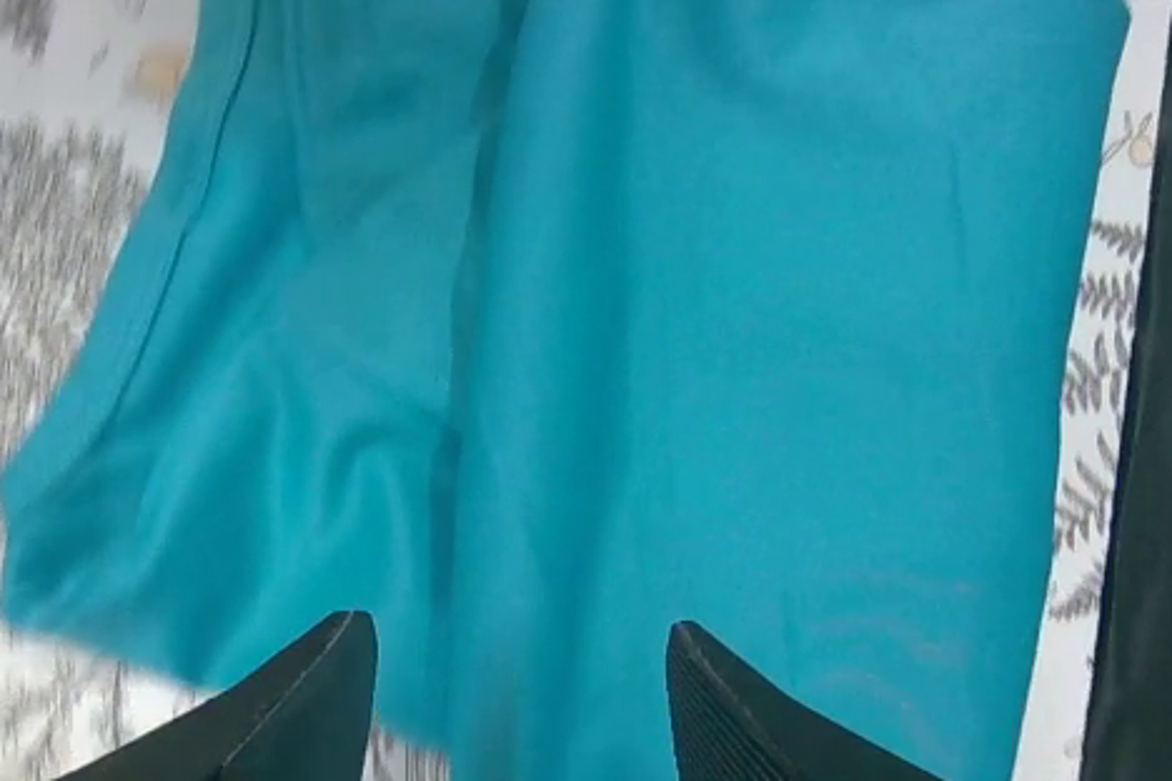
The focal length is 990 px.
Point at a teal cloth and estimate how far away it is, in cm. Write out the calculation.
Location: (599, 271)
Edge pixels: (88, 340), (1055, 477)
Size in the image = sqrt((1055 - 88)**2 + (477 - 340)**2) = 977 px
Real size ~ 22.8 cm
Depth = focal length * real size / size in the image = 990 * 22.8 / 977 = 23.1 cm
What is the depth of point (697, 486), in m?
0.225
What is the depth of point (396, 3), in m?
0.240
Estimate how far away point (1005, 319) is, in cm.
22.4
